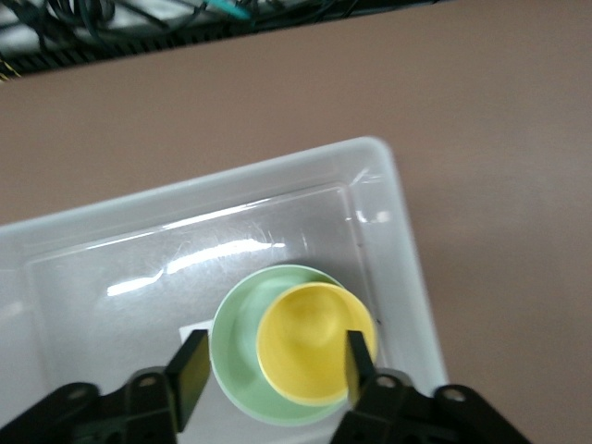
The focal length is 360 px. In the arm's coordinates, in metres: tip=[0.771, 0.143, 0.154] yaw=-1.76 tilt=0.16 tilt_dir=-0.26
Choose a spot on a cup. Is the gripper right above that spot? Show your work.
Cup: at (305, 324)
Spot straight below the gripper: (283, 321)
Offset right in the image ~ 0.016 m
Offset up in the image ~ -0.005 m
Image right, in the arm's axes = (cos(yaw), sin(yaw)) = (cos(-1.76), sin(-1.76)) = (-0.188, -0.982)
Image up, in the arm's axes = (-sin(yaw), cos(yaw)) = (0.982, -0.188)
Move = offset right * image right + offset up * image up = 0.016 * (-0.188, -0.982) + (-0.005) * (0.982, -0.188) = (-0.008, -0.015) m
Target = tip + move = (0.771, 0.143) + (-0.008, -0.015) = (0.763, 0.128) m
Length of the move = sqrt((-0.008)**2 + (-0.015)**2) = 0.017 m
Lined up (within 0.02 m)? 0.017 < 0.02, so yes
